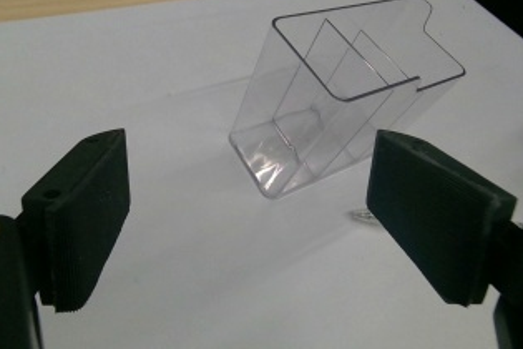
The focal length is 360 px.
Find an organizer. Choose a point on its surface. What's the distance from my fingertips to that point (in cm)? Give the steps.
Where the fingertips would meet: at (258, 156), depth ≈ 11.2 cm
Organizer: at (337, 107), depth ≈ 16.9 cm
Ahead = object depth − fingertip depth = 16.9 − 11.2 = 5.7 cm
Right of the fingertips ≈ 4.3 cm
Down from the fingertips ≈ -2.2 cm
Straight-line distance = √(ahead² + right² + down²) = √(5.7² + 4.3² + (-2.2)²) = 7.5 cm
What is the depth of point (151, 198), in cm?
22.6
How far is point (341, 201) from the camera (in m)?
0.255
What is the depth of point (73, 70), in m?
0.270
